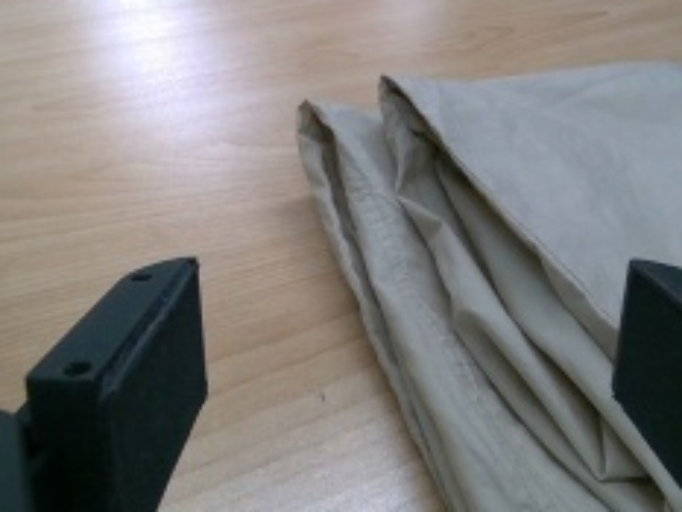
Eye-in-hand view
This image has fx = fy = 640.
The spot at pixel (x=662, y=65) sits 10.9 inches from the camera.
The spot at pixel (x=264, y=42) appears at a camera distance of 13.1 inches.
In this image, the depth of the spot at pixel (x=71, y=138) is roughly 10.4 inches.
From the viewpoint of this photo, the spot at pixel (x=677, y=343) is 2.8 inches away.
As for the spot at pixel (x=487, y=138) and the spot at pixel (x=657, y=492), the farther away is the spot at pixel (x=487, y=138).
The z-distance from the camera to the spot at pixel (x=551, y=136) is 8.7 inches.
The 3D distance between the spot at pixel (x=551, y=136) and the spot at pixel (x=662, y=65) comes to 3.9 inches.
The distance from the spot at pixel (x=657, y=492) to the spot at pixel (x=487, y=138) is 4.5 inches.
